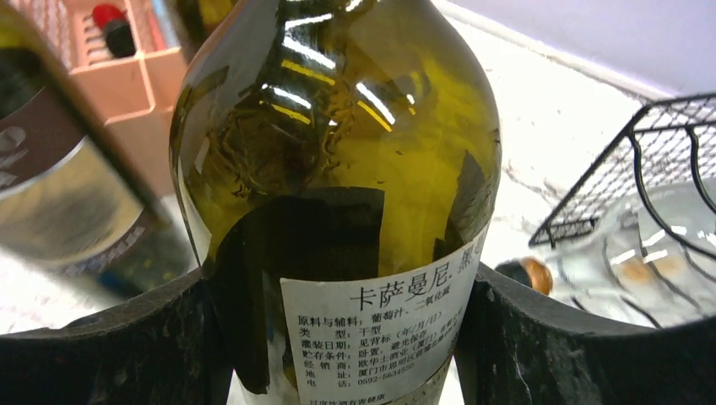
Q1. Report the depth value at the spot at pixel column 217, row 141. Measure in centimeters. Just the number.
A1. 6.3

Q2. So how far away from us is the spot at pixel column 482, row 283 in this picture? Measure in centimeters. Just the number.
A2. 9.9

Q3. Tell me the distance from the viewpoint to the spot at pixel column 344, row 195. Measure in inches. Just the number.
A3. 2.3

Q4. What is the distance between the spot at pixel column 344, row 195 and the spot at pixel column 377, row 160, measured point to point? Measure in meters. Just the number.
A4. 0.008

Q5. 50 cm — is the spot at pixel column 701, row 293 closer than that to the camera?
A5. Yes.

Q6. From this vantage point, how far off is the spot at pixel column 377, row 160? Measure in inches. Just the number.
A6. 2.3

